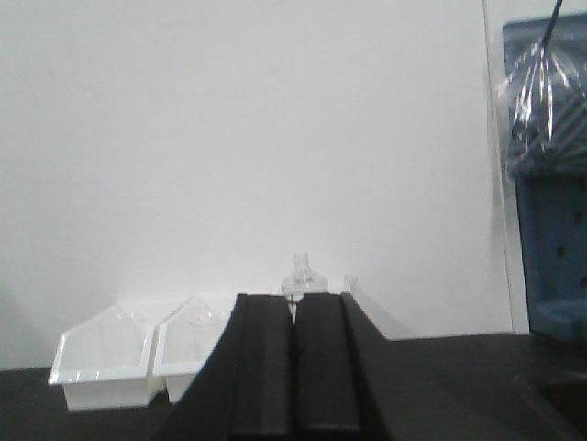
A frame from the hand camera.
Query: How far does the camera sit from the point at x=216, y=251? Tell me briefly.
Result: Its depth is about 90.1 cm.
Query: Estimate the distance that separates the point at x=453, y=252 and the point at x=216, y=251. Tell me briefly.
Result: I get 45.9 cm.
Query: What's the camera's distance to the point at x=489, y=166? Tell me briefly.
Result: Depth: 85.6 cm.
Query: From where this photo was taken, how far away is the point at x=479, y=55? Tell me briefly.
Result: It's roughly 84.9 cm from the lens.
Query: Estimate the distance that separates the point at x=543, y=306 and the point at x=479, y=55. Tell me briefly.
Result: ~47.0 cm
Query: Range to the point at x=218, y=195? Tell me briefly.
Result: Somewhere near 89.6 cm.
